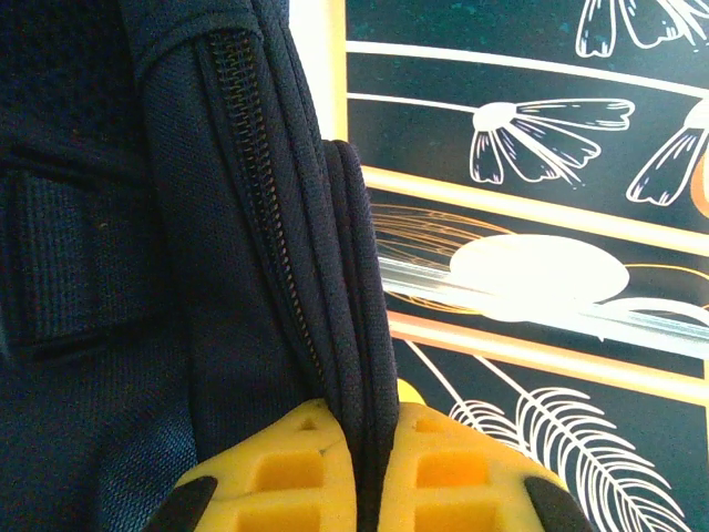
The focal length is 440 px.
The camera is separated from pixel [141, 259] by 10.5 centimetres.
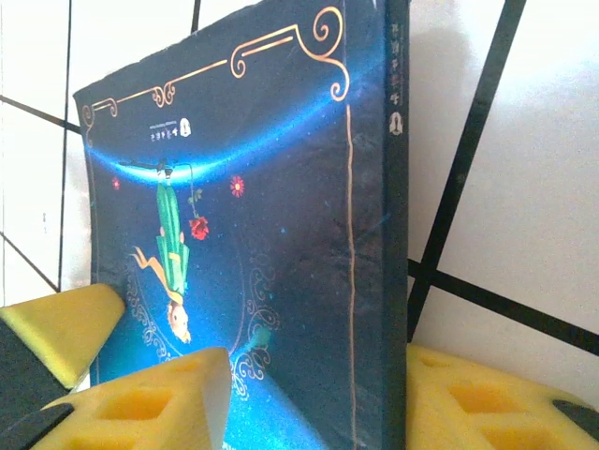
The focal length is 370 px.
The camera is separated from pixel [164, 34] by 13.7 centimetres.
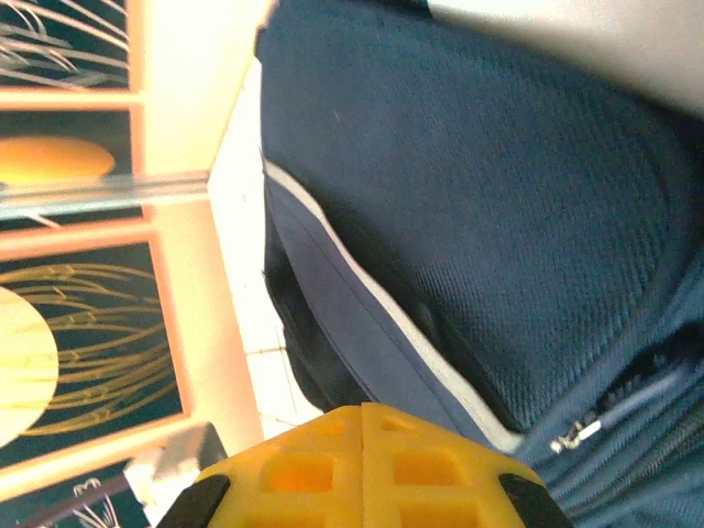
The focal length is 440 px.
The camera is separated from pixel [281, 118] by 26.1 centimetres.
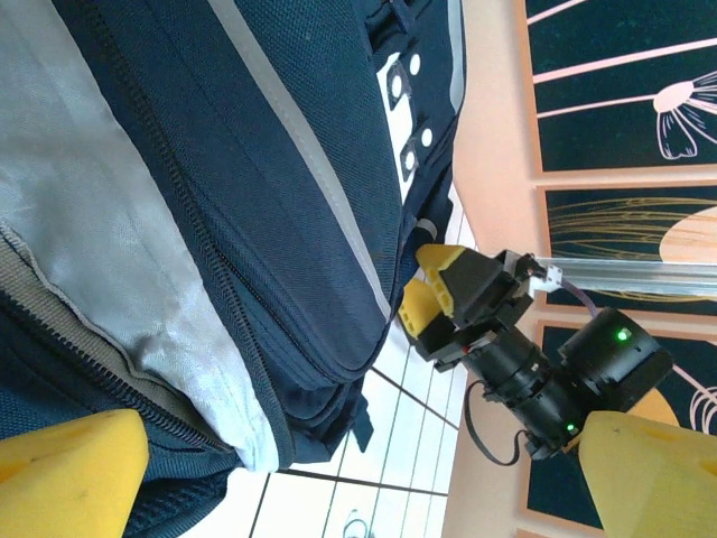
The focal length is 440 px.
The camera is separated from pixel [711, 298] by 72.2 centimetres.
